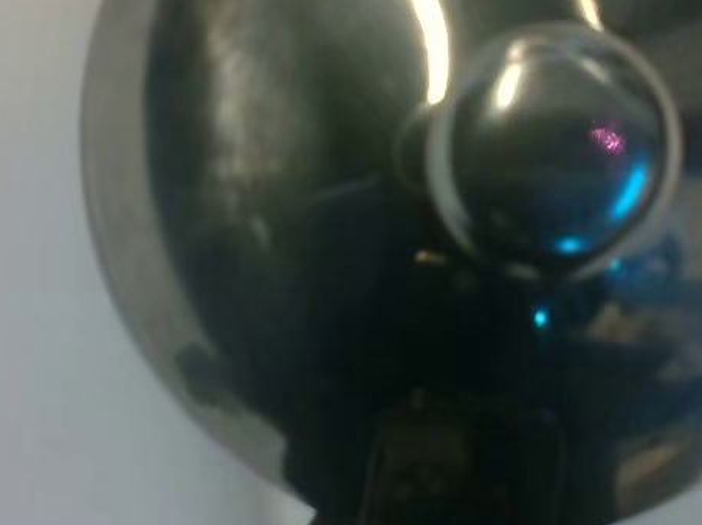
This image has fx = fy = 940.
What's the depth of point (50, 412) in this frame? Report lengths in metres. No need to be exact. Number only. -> 0.32
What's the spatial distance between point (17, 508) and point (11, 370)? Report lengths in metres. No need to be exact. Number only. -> 0.05
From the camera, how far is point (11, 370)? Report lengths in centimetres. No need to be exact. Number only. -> 32
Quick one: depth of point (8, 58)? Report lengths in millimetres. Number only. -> 307
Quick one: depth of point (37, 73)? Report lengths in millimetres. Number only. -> 306
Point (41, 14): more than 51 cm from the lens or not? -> No
